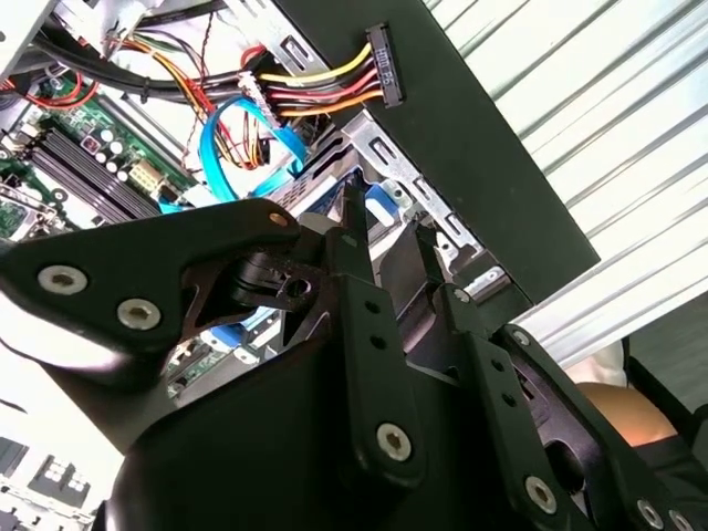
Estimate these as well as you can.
### distance from the loose power connector at (381, 66) to the spot at pixel (682, 290)? I need it in millimeters.
~426 millimetres

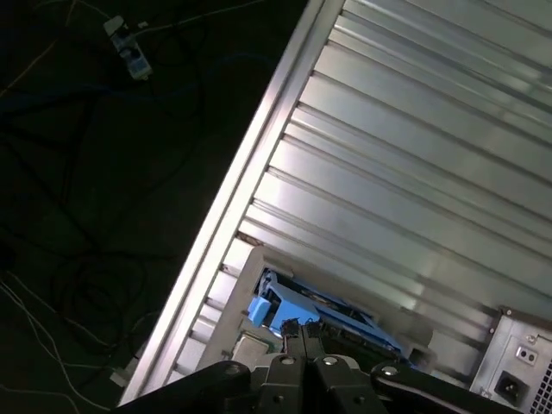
### distance from the pale grey holder at (243, 349) to the dark floor at (87, 216)? I need it in millimeters.
~1041 millimetres

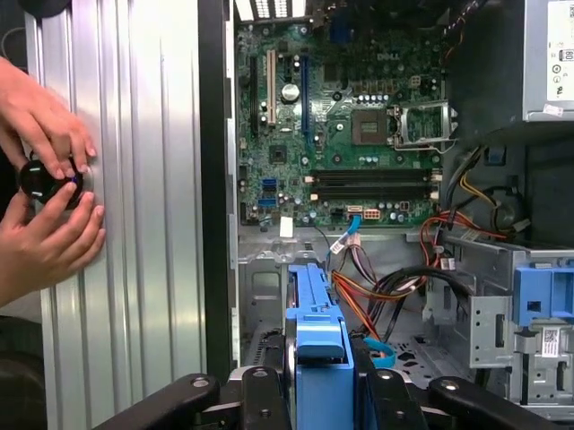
### distance from the spot at pixel (47, 337) to the open computer case at (216, 179)? I need it in millimeters.
~373 millimetres

